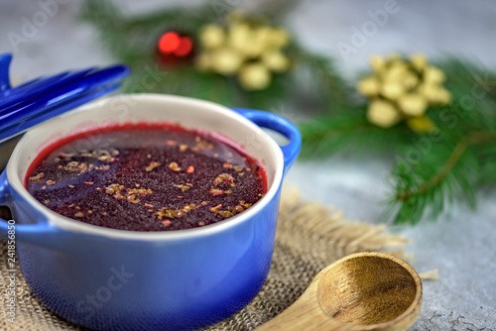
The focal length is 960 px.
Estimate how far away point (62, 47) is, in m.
0.583
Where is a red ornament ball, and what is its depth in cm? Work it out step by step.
Pixel: (175, 48)
Edge pixels: (157, 51), (192, 45)
Size in the image = sqrt((192 - 157)**2 + (51 - 45)**2) = 36 px
Real size ~ 1.9 cm
Depth = focal length * real size / size in the image = 960 * 1.9 / 36 = 50.7 cm
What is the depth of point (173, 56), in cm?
51.1
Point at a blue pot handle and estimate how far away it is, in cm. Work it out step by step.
Pixel: (279, 128)
Edge pixels: (232, 108), (298, 153)
Size in the image = sqrt((298 - 232)**2 + (153 - 108)**2) = 80 px
Real size ~ 3.3 cm
Depth = focal length * real size / size in the image = 960 * 3.3 / 80 = 39.6 cm
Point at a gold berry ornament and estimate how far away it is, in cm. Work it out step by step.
Pixel: (243, 51)
Edge pixels: (199, 44), (289, 59)
Size in the image = sqrt((289 - 199)**2 + (59 - 44)**2) = 91 px
Real size ~ 4.8 cm
Depth = focal length * real size / size in the image = 960 * 4.8 / 91 = 50.6 cm
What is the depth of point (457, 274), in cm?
41.3
